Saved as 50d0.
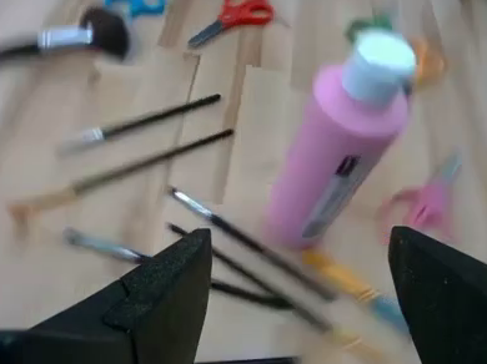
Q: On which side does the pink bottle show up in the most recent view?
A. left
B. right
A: B. right
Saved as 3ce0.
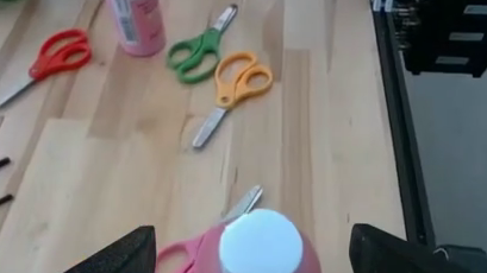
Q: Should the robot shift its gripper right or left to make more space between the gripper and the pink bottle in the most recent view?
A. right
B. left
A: A. right
